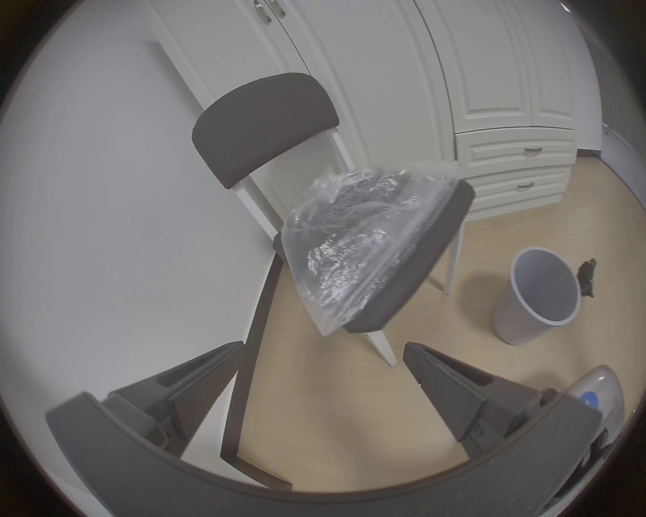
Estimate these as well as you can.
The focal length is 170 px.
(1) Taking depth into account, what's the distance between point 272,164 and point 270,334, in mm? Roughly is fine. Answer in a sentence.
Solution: The estimated distance from point 270,334 to point 272,164 is 767 millimeters.
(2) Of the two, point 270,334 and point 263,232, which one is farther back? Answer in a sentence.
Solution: Of point 270,334 and point 263,232, the one with the larger depth is point 263,232.
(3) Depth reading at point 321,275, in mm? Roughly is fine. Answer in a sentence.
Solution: In camera coordinates, point 321,275 has a depth of 224 millimeters.
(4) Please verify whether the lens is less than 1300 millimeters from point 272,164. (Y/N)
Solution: Y
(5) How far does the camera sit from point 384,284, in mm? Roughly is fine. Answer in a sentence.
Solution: The camera's distance to point 384,284 comes out to 219 millimeters.
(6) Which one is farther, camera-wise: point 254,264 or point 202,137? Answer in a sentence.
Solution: Of point 254,264 and point 202,137, the more distant from the viewpoint is point 254,264.
